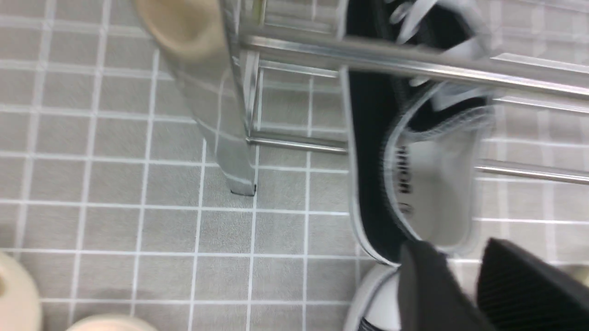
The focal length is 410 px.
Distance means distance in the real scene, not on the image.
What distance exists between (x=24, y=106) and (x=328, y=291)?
31.2 cm

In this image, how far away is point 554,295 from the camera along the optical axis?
90 millimetres

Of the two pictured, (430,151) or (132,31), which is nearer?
(430,151)

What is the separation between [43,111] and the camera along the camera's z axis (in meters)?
0.36

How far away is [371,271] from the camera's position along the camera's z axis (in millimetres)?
376

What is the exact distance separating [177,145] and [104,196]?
75 mm

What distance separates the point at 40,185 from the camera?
13.96 inches

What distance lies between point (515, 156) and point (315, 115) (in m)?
0.20

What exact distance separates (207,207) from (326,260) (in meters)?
0.12

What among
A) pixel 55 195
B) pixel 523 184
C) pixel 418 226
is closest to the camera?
pixel 418 226

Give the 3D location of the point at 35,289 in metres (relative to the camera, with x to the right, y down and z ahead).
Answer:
(-0.209, 0.095, 0.334)

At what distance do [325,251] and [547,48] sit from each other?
0.32 metres

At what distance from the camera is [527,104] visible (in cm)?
41.3

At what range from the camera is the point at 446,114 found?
0.796ft

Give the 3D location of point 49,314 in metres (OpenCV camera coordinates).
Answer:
(-0.200, 0.117, 0.338)

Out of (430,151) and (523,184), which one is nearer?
(430,151)

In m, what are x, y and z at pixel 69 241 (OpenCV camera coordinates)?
(-0.190, 0.060, 0.350)

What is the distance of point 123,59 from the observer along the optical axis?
0.38 metres

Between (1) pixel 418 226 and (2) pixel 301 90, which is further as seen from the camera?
(2) pixel 301 90

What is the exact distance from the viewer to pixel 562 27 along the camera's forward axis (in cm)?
45.1

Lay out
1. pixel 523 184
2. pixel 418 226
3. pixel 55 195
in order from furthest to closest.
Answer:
1. pixel 523 184
2. pixel 55 195
3. pixel 418 226

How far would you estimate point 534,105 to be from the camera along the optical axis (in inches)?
16.38

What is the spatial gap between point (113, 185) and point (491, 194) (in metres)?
0.35
